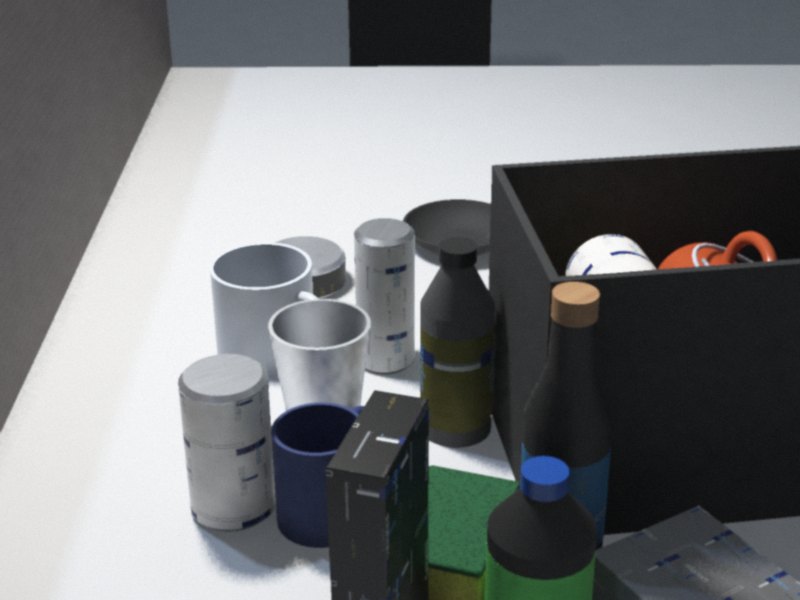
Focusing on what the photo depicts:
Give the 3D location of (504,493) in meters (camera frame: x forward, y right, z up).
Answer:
(1.008, 0.078, -0.144)

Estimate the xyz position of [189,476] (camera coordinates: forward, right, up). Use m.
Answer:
(1.019, -0.158, -0.132)

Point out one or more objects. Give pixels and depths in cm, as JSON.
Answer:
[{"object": "can", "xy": [227, 441], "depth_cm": 98.4}]

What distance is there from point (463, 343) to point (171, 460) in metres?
0.26

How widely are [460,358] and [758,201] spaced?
0.28 meters

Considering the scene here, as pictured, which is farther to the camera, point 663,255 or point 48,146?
point 48,146

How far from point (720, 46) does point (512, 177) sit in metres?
3.13

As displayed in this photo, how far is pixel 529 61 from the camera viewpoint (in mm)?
3918

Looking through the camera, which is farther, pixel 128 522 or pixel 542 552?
pixel 128 522

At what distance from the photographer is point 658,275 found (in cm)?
91.8

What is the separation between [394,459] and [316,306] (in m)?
0.34

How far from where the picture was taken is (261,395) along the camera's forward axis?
38.81 inches

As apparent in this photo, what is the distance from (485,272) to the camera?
1.39m

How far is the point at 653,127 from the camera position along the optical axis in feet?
5.71

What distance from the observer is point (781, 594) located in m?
0.89

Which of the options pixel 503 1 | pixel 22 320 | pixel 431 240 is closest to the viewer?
pixel 22 320

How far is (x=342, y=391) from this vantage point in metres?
1.09

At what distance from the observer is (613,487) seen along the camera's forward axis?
1000 millimetres
